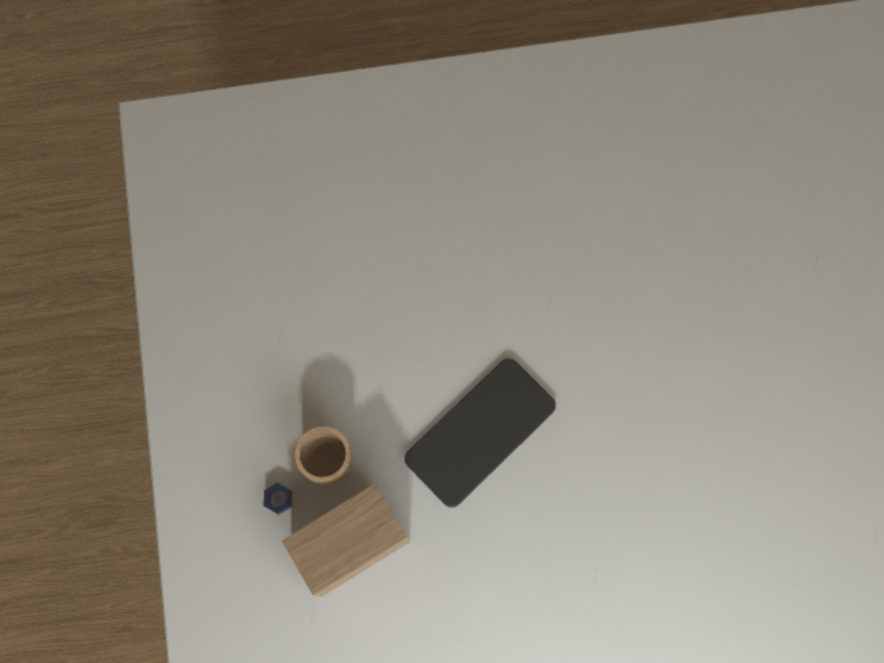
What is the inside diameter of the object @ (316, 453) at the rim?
4.3cm
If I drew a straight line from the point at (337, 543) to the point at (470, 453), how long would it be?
16.1cm
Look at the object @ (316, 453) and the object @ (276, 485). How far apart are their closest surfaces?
2.1cm
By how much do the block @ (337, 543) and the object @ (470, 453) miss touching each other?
3.5cm
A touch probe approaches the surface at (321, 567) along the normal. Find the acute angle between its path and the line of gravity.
0 degrees
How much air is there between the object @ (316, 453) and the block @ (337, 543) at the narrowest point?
2.5cm
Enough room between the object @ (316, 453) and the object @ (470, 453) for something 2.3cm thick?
Yep
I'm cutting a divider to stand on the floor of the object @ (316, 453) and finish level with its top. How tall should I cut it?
5.4cm
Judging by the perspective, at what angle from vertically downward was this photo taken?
13 degrees
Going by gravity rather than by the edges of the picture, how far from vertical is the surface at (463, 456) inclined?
90 degrees
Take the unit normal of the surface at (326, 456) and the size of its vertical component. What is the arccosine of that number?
0 degrees
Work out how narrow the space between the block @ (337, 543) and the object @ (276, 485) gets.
3.1cm
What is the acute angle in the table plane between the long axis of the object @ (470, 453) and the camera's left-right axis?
44 degrees
